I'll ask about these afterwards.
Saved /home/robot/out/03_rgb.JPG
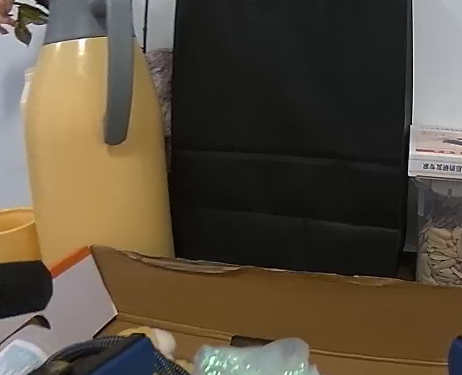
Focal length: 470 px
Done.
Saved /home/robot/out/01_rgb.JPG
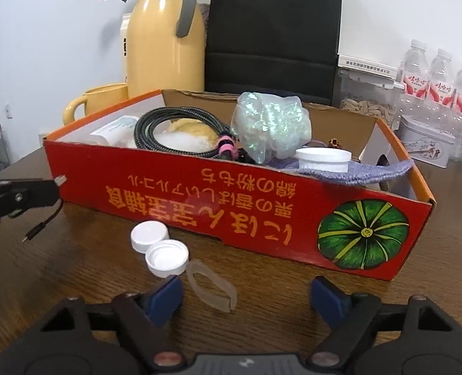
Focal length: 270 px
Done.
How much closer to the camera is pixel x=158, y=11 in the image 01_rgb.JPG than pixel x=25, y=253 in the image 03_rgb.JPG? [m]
0.097 m

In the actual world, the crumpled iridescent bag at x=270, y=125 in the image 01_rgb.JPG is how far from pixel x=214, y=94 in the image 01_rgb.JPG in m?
0.208 m

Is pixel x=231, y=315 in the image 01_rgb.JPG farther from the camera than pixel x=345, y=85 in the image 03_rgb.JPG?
no

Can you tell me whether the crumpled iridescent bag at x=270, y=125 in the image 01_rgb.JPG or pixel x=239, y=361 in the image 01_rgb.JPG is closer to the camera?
pixel x=239, y=361 in the image 01_rgb.JPG

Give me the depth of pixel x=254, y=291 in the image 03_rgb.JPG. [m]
0.346 m

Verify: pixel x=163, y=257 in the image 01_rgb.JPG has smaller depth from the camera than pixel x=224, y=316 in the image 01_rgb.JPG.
no

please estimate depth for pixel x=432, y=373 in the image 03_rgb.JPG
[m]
0.299 m

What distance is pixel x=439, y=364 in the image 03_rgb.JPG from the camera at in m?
0.305 m

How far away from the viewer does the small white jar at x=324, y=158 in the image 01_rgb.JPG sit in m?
0.175 m

